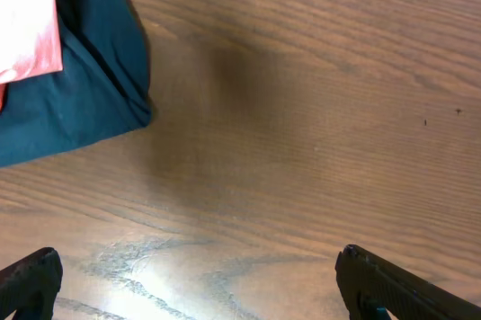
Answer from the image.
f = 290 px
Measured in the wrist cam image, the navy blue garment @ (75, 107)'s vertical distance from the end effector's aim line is 1.1 cm up.
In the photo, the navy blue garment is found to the left of the gripper.
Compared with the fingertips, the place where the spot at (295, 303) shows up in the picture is lower.
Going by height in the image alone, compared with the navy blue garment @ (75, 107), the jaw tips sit lower.
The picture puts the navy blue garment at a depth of 21.7 cm.
